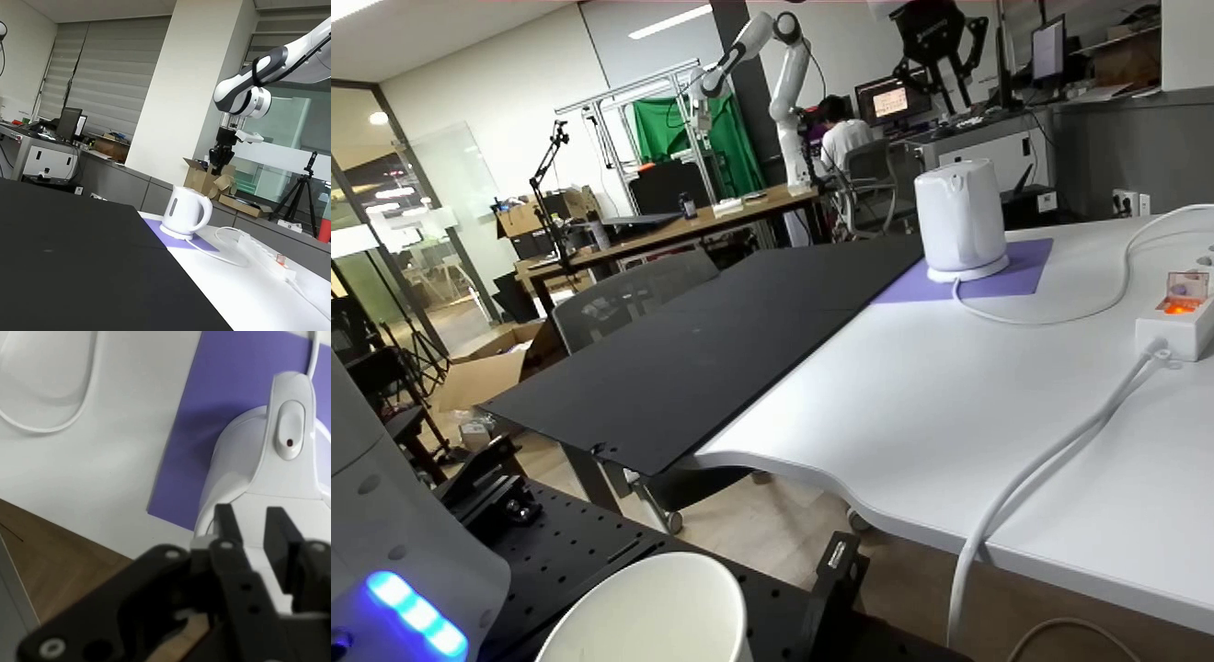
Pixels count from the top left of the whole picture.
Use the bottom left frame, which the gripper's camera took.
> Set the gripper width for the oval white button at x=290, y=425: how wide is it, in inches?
Around 0.7 inches
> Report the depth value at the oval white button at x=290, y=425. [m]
Around 0.252 meters
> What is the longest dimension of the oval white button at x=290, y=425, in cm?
Around 4.1 centimeters
